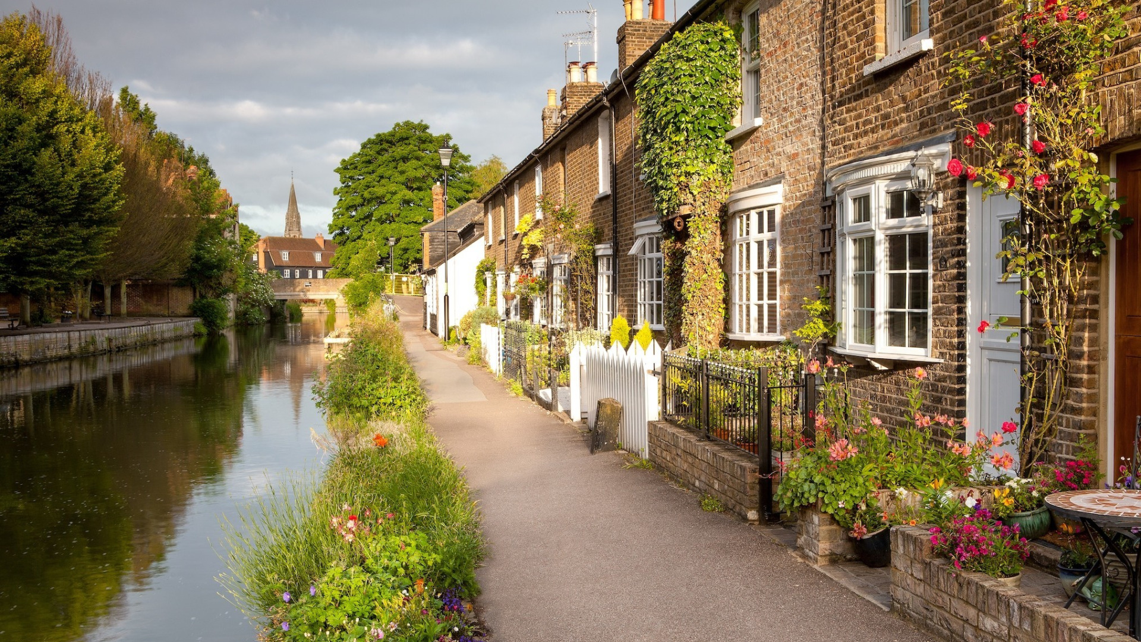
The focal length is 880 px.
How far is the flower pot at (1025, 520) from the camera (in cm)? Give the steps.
Endpoints: (1006, 523), (1050, 514)
Real size ≈ 28.9 cm
Size in the image = √((1050 - 1006)² + (523 - 514)²) = 45 px
Depth = focal length × real size / size in the image = 880 × 28.9 / 45 = 565.2 cm
